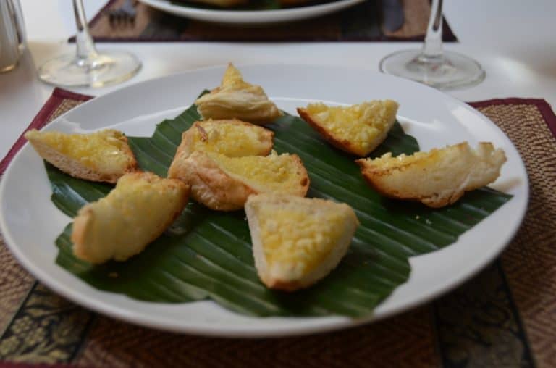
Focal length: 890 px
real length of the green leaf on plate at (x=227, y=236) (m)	0.206
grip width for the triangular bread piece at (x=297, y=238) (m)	0.044
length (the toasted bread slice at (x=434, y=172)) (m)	0.065
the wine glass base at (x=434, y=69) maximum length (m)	0.075
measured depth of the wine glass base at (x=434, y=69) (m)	0.634
